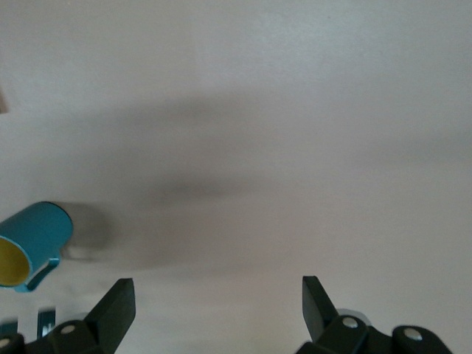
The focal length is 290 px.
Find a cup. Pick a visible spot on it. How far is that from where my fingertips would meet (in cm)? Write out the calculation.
Where the fingertips would meet: at (219, 282), depth ≈ 16.4 cm
Cup: at (35, 234), depth ≈ 36.5 cm
Ahead = object depth - fingertip depth = 36.5 - 16.4 = 20.1 cm
Right of the fingertips ≈ -25.1 cm
Down from the fingertips ≈ 1.3 cm
Distance = sqrt(ahead^2 + right^2 + down^2) = sqrt(20.1^2 + (-25.1)^2 + 1.3^2) = 32.2 cm
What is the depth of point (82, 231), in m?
0.44
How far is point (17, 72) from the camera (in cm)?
35.7
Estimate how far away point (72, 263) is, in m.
0.46
